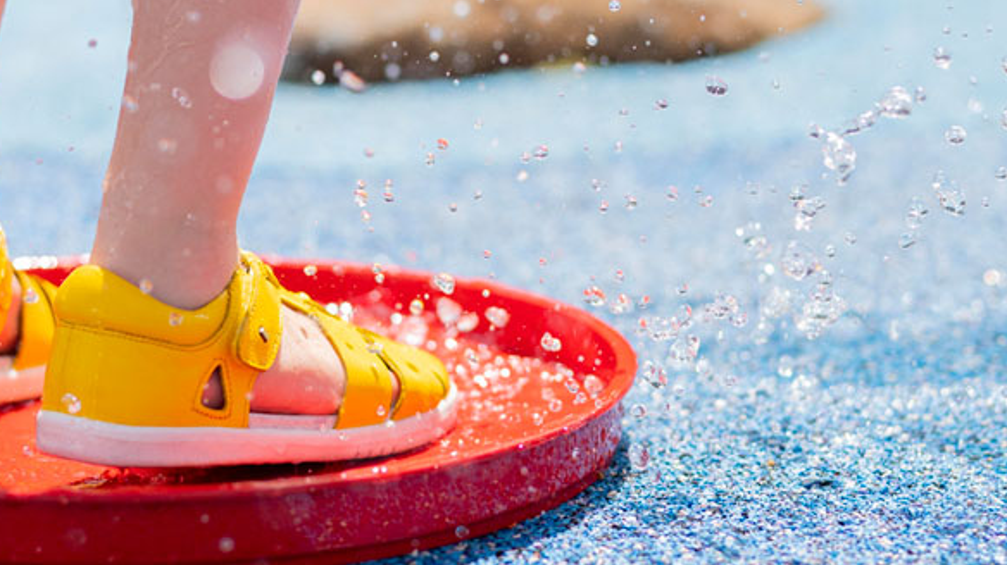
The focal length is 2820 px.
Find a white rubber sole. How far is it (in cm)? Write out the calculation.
Pixel: (238, 441)
Endpoints: (38, 445), (452, 426)
Span in the image = sqrt((452 - 38)^2 + (445 - 426)^2) = 414 px
Physical span ≈ 16.6 cm
Depth = focal length * physical span / span in the image = 2820 * 16.6 / 414 = 113.1 cm
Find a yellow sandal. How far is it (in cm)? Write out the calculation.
Pixel: (219, 341)
Endpoints: (49, 364), (452, 402)
Span in the image = sqrt((452 - 49)^2 + (402 - 364)^2) = 405 px
Physical span ≈ 16.0 cm
Depth = focal length * physical span / span in the image = 2820 * 16.0 / 405 = 111.4 cm
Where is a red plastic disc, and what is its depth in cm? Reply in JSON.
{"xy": [112, 507], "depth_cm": 108.5}
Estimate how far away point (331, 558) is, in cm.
111.9
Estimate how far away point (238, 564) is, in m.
1.10
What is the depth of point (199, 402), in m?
1.12
